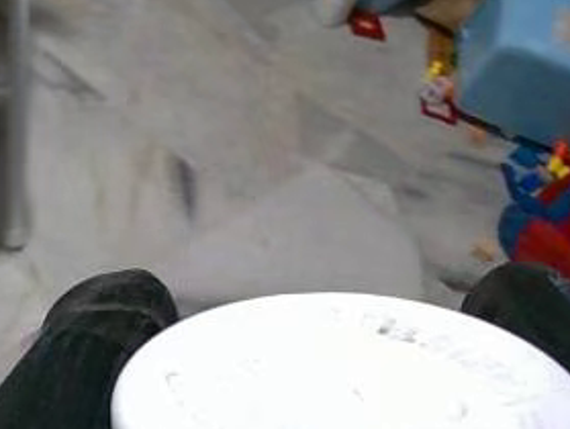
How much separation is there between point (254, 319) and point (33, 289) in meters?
0.909

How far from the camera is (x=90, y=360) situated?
0.225ft

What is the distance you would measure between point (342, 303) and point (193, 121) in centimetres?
116.0

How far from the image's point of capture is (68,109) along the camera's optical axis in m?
1.139

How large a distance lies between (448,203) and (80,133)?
1.900 ft

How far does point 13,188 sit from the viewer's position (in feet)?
3.077

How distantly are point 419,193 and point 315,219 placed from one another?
0.699 ft

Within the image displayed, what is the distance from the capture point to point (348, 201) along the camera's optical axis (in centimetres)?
122.8

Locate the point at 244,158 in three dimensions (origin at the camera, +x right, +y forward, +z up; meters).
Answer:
(-0.061, 1.204, 0.081)

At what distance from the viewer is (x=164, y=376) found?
0.062m

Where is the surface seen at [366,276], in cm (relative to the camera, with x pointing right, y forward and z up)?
(11.2, 113.7, -8.7)

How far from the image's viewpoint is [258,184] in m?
1.179

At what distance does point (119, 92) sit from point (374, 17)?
1.928ft

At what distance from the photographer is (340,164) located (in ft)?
4.195

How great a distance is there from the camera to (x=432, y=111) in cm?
145.6

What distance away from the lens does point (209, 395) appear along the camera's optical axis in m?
0.060

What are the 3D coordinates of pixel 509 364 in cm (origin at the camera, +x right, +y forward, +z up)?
(1.8, 6.6, -1.2)
